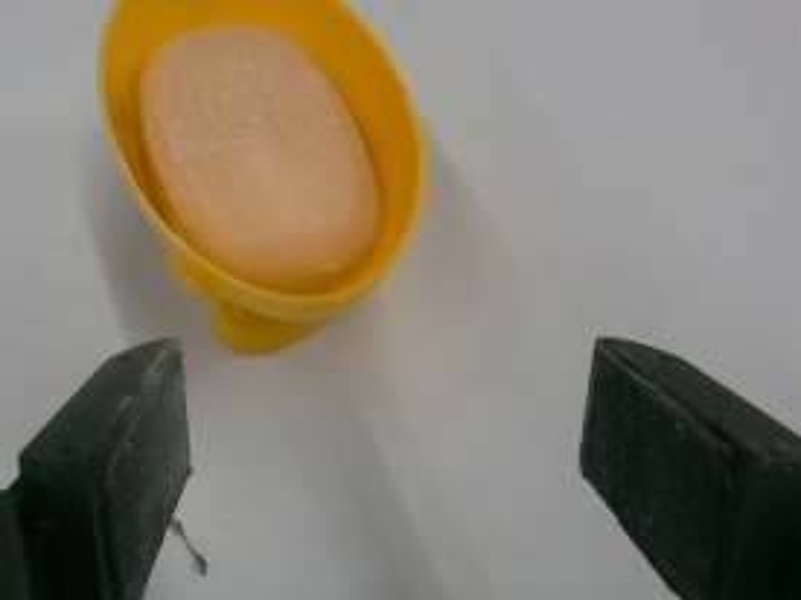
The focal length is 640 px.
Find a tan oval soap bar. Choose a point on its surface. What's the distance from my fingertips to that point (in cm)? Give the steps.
Where the fingertips would meet: pixel (386, 386), depth ≈ 11.2 cm
Tan oval soap bar: pixel (257, 155), depth ≈ 16.2 cm
Forward = object depth - fingertip depth = 16.2 - 11.2 = 5.0 cm
Right of the fingertips ≈ -2.9 cm
Down from the fingertips ≈ -5.6 cm
Straight-line distance = √(forward² + right² + down²) = √(5.0² + (-2.9)² + (-5.6)²) = 8.0 cm
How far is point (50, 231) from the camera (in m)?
0.205
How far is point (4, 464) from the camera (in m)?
0.167
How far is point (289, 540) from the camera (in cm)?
16.0
